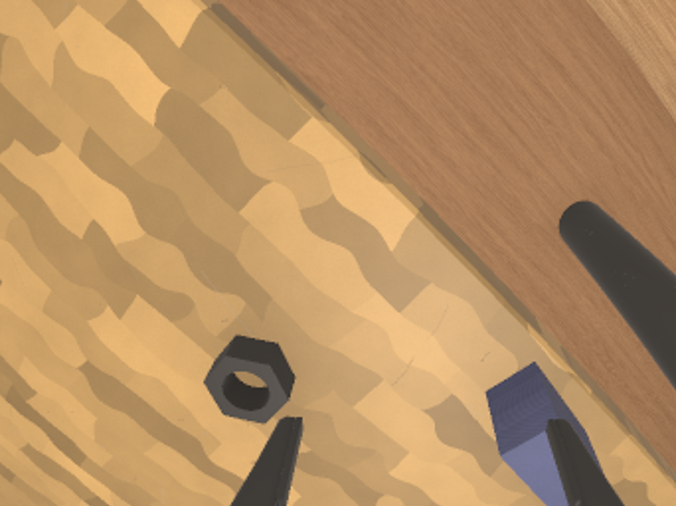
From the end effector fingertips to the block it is 6.9 centimeters.
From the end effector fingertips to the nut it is 11.0 centimeters.
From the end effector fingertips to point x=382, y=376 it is 8.6 centimeters.
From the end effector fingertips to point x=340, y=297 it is 8.1 centimeters.
